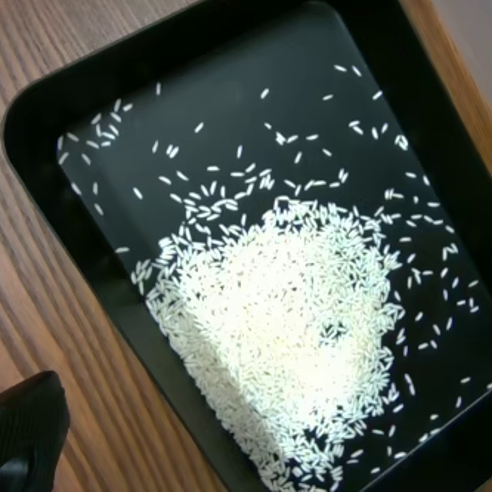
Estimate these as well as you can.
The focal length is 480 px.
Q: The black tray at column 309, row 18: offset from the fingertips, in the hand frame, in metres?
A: 0.004 m right, then 0.060 m up, then 0.208 m forward
